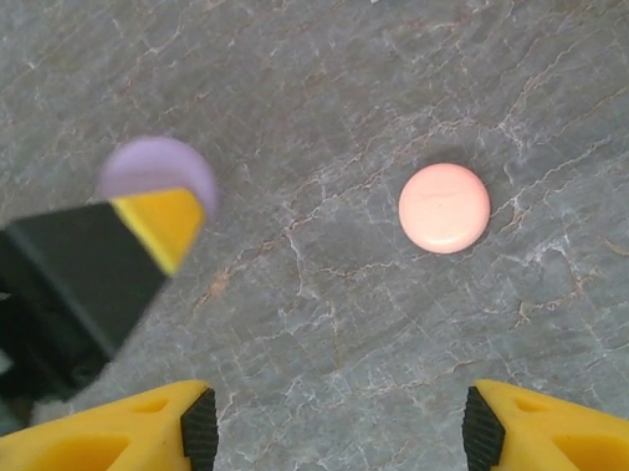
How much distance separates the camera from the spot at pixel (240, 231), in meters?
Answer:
around 0.33 m
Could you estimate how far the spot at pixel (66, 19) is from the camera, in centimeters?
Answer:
around 44 cm
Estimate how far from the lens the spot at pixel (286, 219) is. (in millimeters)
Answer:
around 318 mm
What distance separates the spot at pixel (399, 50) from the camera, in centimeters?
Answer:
around 30 cm
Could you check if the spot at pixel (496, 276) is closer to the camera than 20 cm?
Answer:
nope
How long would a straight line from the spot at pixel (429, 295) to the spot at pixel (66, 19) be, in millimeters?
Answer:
around 403 mm
